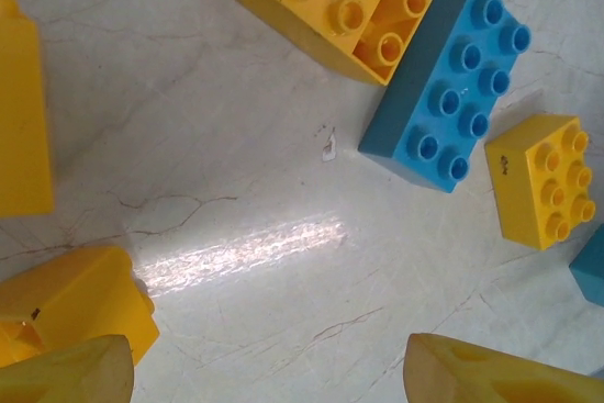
(1) If a scanner bar swept this photo starting at its right side, which would it pass over sooner, the yellow brick at (x=60, y=309) or the blue eight-stud brick at (x=445, y=88)?
A) the blue eight-stud brick
B) the yellow brick
Solution: A
(2) Tapping the blue eight-stud brick at (x=445, y=88) on its right side as the camera sees it: will that move the blue eight-stud brick at (x=445, y=88) away from the yellow brick at (x=60, y=309)?
A) yes
B) no
Solution: B
